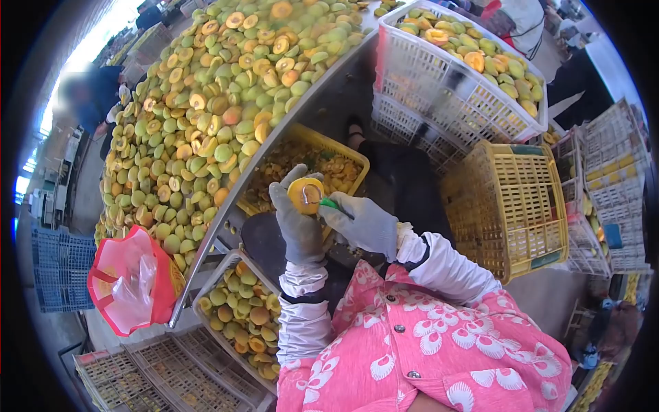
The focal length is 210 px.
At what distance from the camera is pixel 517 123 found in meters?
0.349

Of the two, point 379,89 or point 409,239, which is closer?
point 409,239

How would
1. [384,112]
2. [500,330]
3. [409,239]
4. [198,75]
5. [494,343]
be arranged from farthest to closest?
[384,112]
[198,75]
[409,239]
[500,330]
[494,343]

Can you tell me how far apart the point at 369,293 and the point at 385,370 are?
19.2cm

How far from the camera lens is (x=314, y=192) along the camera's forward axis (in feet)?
1.065

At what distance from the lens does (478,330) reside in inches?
7.48

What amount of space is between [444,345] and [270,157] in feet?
2.691

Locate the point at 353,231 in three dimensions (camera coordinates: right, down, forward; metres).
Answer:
(0.021, 0.023, 0.303)

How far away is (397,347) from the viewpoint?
0.201 meters

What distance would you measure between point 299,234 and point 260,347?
0.572m

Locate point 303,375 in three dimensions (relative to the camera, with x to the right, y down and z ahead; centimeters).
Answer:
(-5.3, 24.4, 25.1)

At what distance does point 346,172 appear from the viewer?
0.682m

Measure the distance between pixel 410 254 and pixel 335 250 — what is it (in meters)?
0.609

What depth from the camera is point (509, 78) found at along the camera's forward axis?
0.324 meters

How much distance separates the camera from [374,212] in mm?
299

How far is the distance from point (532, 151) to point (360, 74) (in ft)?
3.040

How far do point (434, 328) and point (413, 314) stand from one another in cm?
4.4

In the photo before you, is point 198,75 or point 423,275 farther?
point 198,75

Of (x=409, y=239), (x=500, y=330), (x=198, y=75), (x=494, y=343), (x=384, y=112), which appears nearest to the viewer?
(x=494, y=343)

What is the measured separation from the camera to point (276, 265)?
426 millimetres

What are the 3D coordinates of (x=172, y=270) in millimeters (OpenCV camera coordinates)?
(-418, 139, 396)

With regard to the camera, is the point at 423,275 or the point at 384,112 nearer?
the point at 423,275

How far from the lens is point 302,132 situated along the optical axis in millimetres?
704
